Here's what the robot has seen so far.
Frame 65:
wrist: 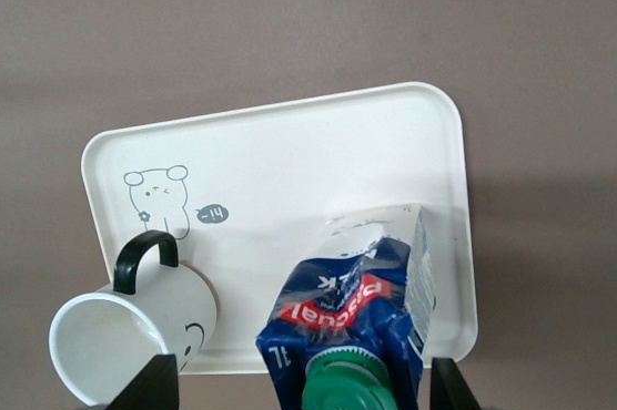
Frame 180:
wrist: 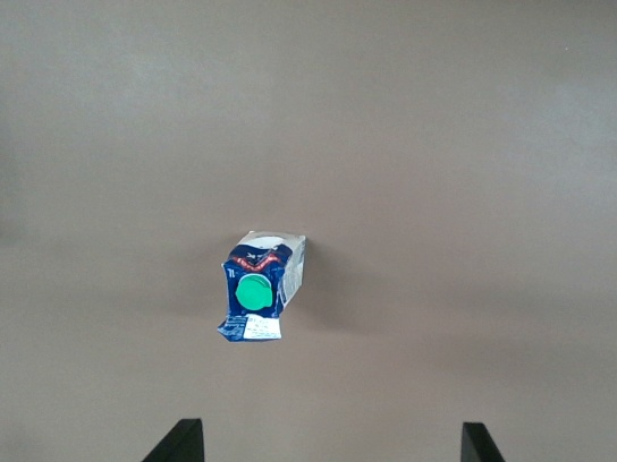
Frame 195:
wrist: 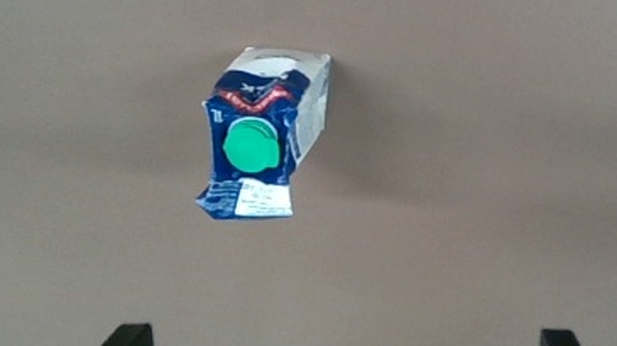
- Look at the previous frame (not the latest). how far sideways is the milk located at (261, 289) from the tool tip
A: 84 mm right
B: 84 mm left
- B
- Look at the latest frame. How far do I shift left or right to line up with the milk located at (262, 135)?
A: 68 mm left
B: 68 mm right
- A
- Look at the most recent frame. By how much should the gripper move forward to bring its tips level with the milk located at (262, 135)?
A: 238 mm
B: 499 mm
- A
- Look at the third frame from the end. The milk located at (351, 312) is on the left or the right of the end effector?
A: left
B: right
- B
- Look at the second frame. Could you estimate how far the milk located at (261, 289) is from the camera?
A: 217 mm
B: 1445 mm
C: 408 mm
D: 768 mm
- C
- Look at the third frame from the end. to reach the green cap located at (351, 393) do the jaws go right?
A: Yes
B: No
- A
